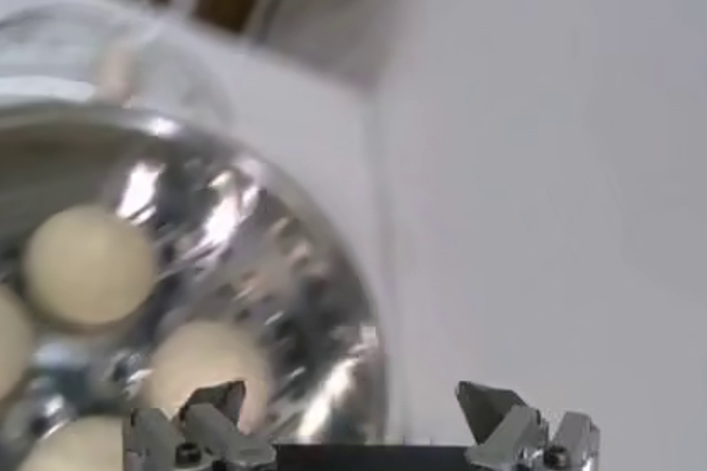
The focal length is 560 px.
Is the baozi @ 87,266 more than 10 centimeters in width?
no
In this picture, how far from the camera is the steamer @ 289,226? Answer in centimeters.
38.2 centimeters
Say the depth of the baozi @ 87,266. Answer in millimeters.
322 millimeters
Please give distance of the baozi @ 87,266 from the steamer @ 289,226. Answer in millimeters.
131 millimeters
